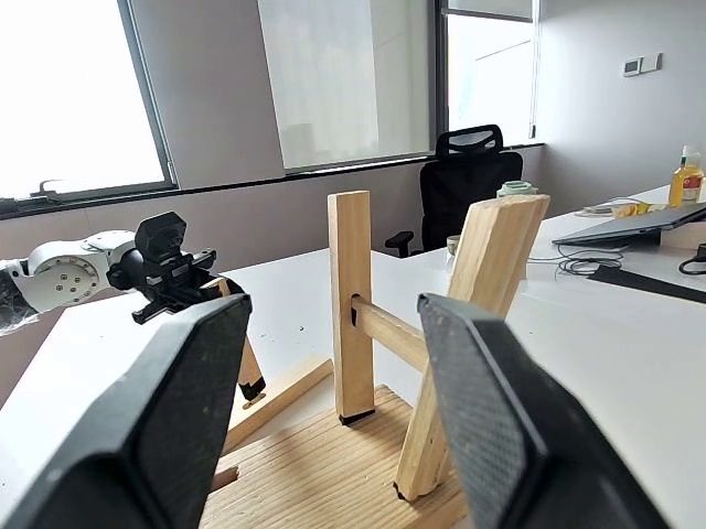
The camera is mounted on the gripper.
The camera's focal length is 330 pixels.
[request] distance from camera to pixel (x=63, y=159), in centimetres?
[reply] 129.5 centimetres.
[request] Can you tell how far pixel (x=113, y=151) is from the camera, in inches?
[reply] 53.4 inches.
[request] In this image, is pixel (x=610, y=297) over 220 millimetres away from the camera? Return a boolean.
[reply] True
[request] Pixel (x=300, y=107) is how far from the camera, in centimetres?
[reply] 161.9 centimetres.
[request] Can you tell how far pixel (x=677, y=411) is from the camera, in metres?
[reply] 0.311 metres.
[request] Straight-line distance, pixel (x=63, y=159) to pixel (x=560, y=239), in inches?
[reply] 68.0 inches.
